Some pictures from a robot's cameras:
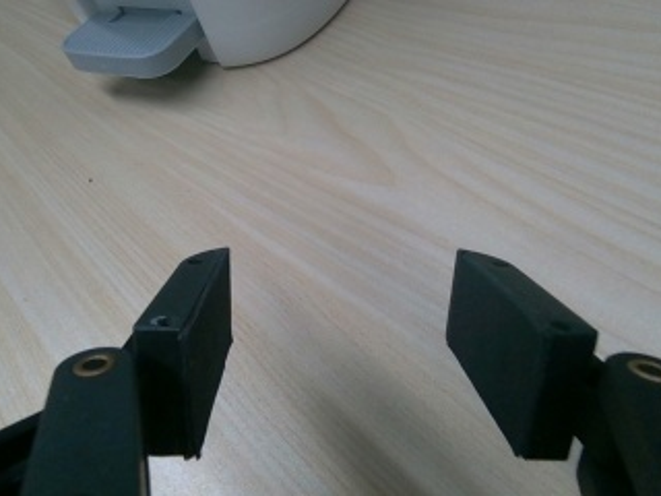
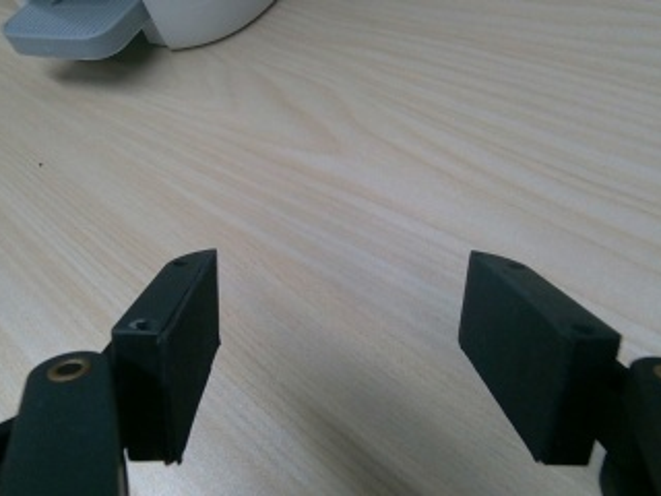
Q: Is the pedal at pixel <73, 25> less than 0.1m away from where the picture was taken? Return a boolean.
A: false
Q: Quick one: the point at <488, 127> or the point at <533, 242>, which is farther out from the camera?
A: the point at <488, 127>
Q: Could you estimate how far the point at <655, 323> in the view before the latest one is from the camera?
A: around 0.130m
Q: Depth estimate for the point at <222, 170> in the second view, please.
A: around 0.179m
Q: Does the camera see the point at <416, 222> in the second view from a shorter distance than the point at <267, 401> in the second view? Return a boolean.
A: false
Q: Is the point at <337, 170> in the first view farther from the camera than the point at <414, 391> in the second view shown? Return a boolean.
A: true
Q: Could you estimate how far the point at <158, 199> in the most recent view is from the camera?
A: around 0.175m
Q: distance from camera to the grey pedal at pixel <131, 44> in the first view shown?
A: around 0.197m
